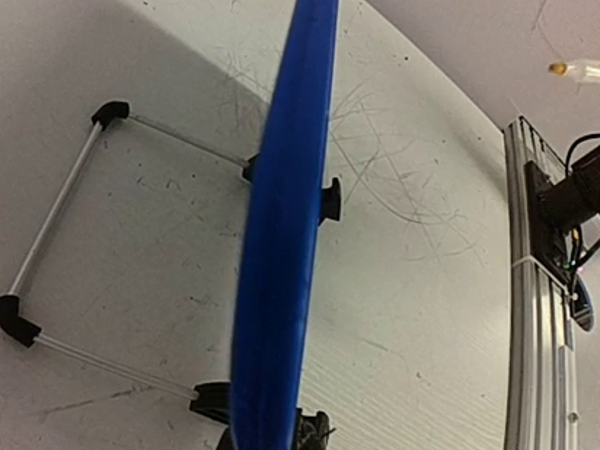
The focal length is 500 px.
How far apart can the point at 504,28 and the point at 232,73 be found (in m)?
0.464

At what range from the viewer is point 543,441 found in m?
0.372

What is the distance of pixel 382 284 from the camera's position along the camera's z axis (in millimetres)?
364

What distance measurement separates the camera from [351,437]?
0.280 meters

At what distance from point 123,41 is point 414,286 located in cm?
28.9

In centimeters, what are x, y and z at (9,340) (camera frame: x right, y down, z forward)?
(-12.9, 5.4, 19.3)

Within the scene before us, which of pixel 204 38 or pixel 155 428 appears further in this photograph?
pixel 204 38

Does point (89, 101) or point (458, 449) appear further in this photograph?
point (458, 449)

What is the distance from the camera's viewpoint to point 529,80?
0.675m

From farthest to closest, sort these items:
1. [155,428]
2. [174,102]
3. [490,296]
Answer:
[490,296] > [174,102] > [155,428]

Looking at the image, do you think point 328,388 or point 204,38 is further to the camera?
point 204,38

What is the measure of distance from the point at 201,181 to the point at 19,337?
0.152 meters

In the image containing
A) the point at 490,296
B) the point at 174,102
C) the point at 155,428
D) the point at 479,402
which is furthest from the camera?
the point at 490,296

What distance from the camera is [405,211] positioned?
43.1 centimetres

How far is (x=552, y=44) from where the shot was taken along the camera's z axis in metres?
0.626

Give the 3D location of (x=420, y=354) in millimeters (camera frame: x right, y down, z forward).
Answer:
(89, 96, 352)

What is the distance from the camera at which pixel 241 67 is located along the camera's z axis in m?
0.390

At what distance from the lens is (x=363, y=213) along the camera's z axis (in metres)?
0.392

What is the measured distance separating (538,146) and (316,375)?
1.950 ft

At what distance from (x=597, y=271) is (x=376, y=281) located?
49.8 centimetres

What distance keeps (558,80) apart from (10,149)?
28.22 inches

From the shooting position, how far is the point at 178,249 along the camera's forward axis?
273 mm

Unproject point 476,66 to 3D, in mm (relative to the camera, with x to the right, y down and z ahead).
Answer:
(268, -234, 687)
